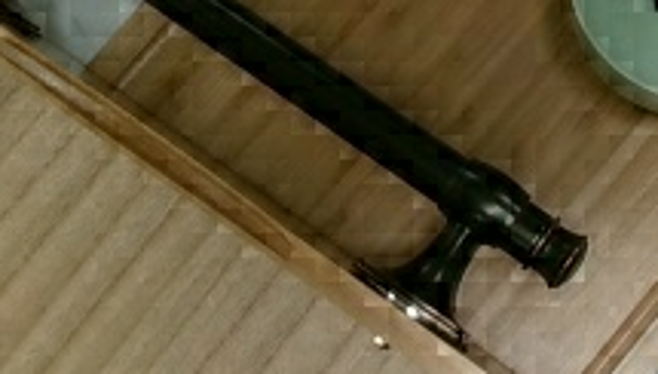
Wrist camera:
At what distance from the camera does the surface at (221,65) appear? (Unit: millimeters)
460 millimeters
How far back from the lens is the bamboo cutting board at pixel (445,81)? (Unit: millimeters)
439 millimeters
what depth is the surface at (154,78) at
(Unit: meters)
0.466 meters
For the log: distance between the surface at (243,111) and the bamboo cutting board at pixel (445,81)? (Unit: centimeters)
9.7 centimeters
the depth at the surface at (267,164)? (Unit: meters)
0.450 meters
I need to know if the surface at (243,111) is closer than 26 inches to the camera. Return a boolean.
true
